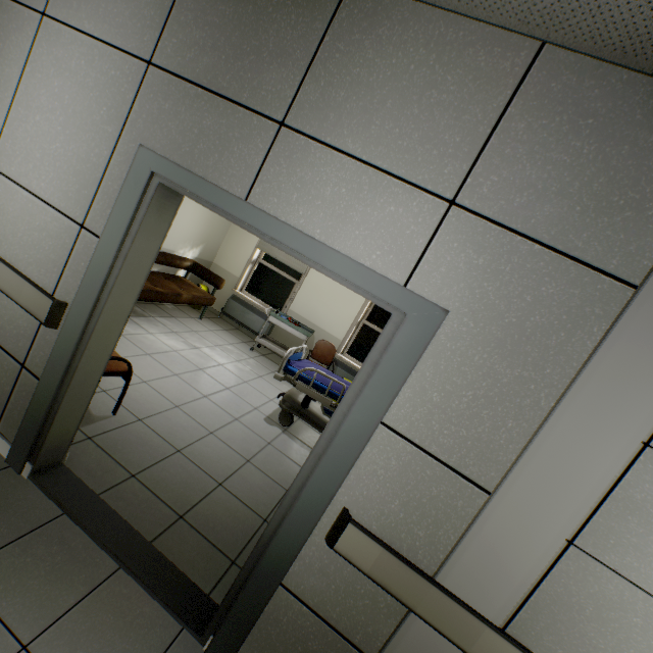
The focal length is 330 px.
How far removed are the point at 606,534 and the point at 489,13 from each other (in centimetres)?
212

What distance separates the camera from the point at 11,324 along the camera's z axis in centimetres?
214

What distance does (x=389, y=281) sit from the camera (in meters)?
1.46

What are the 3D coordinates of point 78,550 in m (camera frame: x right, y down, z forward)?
(-1.43, 1.29, 1.88)

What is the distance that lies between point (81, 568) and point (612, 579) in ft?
8.42

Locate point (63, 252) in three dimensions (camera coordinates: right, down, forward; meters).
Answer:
(-1.62, -0.46, 2.01)

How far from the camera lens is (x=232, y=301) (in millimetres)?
7176

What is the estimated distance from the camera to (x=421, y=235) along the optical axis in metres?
1.45

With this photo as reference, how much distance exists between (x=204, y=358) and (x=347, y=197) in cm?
418

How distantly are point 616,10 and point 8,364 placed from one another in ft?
11.4

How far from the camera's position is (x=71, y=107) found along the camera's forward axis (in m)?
1.97

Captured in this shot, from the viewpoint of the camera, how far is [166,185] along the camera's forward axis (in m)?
1.79

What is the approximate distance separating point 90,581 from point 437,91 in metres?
3.02

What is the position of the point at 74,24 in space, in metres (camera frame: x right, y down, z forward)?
(-1.51, -1.81, 1.96)

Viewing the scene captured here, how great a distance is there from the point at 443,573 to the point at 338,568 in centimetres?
49

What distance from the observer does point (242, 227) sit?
1674 millimetres

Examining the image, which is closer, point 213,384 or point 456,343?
point 456,343

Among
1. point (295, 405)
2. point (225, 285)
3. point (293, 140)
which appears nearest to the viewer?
point (293, 140)

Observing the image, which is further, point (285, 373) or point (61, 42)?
point (285, 373)

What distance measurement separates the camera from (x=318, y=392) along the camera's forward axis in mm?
4195

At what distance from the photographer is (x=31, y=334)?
6.87ft

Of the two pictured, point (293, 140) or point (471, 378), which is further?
point (293, 140)

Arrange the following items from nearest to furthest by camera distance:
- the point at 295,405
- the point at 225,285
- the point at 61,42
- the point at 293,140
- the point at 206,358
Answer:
1. the point at 293,140
2. the point at 61,42
3. the point at 295,405
4. the point at 206,358
5. the point at 225,285
